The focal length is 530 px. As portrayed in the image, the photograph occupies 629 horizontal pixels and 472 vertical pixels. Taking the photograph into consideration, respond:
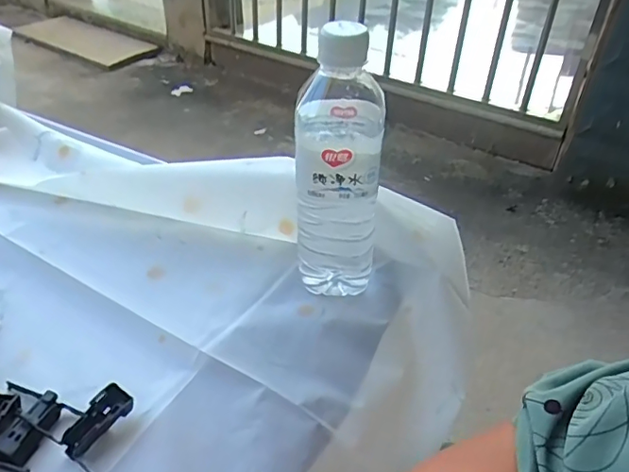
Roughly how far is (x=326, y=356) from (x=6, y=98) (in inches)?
26.43

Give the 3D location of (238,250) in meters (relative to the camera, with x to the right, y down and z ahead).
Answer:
(-0.069, 0.013, 0.486)

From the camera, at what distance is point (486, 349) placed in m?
1.077

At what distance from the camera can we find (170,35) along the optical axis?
2395 mm

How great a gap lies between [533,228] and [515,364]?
0.466m

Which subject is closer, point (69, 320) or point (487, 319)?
point (69, 320)

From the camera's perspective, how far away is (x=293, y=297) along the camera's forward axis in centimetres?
43.8

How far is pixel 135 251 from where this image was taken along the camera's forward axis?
0.480m

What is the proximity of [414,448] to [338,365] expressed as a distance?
2.97 inches

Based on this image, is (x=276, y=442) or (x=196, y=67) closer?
(x=276, y=442)

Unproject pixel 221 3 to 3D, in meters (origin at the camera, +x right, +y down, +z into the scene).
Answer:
(-0.375, -0.939, 2.147)

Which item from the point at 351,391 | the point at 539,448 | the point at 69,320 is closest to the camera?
the point at 539,448

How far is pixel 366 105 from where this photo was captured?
0.387 metres

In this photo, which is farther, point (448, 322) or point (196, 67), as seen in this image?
point (196, 67)

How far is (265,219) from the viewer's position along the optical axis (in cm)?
48.9

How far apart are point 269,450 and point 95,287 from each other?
20.8cm

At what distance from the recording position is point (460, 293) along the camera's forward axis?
0.428m

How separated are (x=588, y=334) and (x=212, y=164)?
97.7 centimetres

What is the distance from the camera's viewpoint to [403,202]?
50.3 cm

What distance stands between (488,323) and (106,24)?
7.452ft

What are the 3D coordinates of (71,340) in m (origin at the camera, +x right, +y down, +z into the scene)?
(-0.185, 0.079, 0.404)

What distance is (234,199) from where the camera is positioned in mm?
488

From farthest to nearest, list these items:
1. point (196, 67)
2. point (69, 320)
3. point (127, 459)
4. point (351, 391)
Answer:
point (196, 67) → point (69, 320) → point (351, 391) → point (127, 459)
